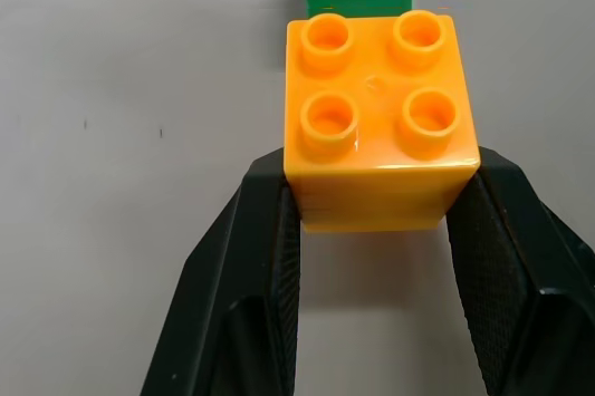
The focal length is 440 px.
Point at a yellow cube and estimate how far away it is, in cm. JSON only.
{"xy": [381, 153], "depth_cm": 7.5}
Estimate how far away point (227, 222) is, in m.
0.071
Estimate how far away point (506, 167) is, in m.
0.076
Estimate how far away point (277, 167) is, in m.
0.081
